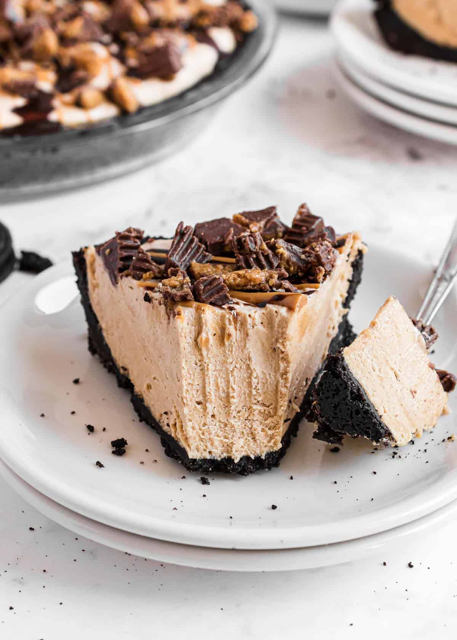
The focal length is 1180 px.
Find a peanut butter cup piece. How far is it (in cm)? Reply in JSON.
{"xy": [120, 252], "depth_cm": 45.0}
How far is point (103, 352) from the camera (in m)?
0.485
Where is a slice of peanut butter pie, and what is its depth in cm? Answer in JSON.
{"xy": [221, 327], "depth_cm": 42.1}
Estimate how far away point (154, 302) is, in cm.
43.0
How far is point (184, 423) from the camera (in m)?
0.432
